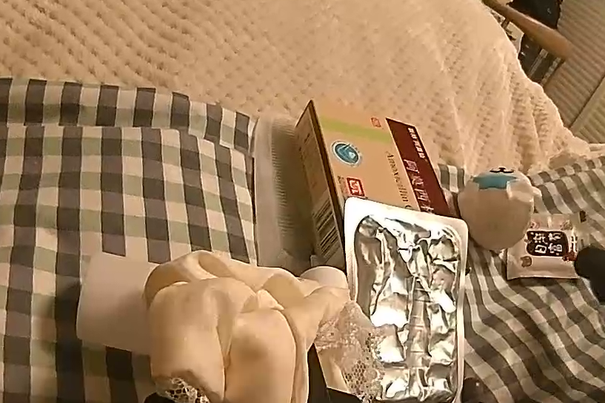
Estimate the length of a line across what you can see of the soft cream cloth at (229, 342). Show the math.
Actual size ≈ 3.7 cm
Edge pixels: (148, 313), (307, 371)
Apparent size = √((307 − 148)² + (371 − 313)²) = 169 px
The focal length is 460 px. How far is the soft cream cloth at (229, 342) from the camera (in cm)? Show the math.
Distance = focal length × actual size / apparent size = 460 × 3.7 / 169 = 10.1 cm
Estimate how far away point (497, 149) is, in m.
0.35
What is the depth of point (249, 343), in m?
0.09
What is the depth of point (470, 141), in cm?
34.7
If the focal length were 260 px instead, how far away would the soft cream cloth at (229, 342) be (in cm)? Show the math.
Distance = focal length × actual size / apparent size = 260 × 3.7 / 169 = 5.7 cm
